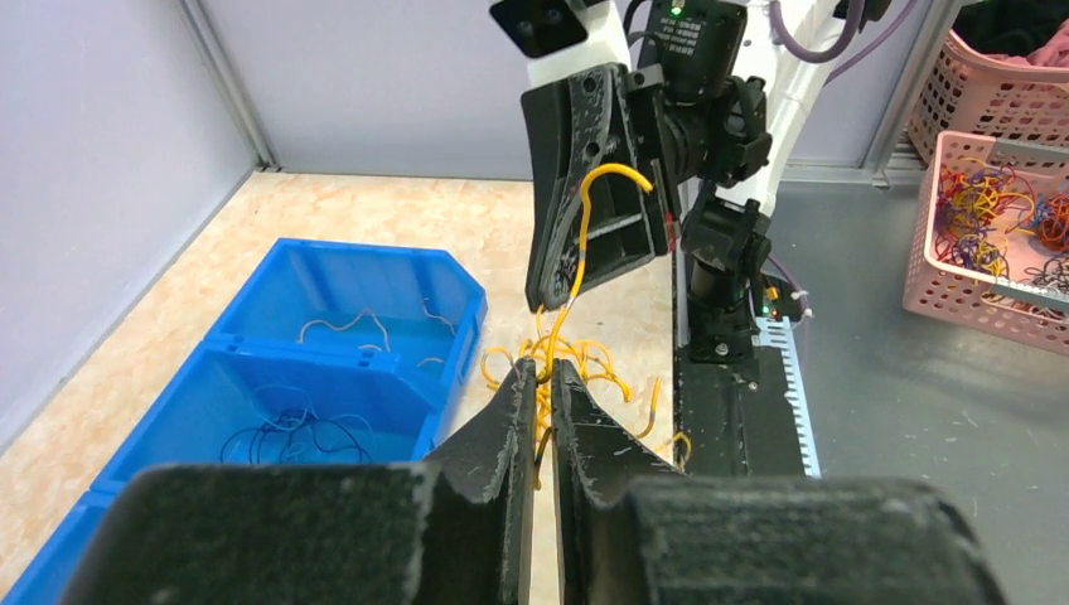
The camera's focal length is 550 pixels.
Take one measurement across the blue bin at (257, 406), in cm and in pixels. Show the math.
Real size ~ 25.0 cm
Edge pixels: (142, 419), (437, 386)
Size in the image = sqrt((437 - 142)**2 + (419 - 386)**2) = 297 px
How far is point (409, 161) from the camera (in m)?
0.958
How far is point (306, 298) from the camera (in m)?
0.660
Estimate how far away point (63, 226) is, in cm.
65.8
